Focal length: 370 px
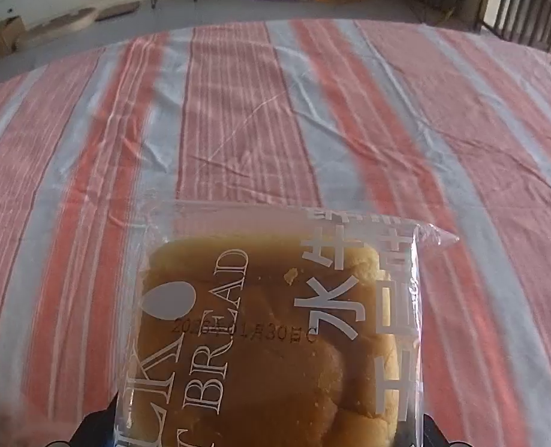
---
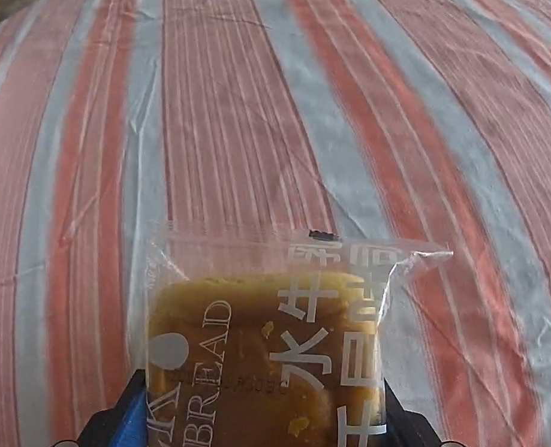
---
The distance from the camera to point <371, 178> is nineteen centimetres.
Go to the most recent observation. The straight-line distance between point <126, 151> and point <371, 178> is fifteen centimetres.
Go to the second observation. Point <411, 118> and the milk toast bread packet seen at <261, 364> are eighteen centimetres apart.
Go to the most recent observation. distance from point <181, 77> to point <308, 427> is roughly twenty-four centimetres
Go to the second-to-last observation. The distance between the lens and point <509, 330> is sixteen centimetres.
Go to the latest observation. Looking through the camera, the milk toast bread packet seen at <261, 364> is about nine centimetres away.
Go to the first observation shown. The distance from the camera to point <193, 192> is twenty-one centimetres.
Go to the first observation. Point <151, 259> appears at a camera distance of eleven centimetres.
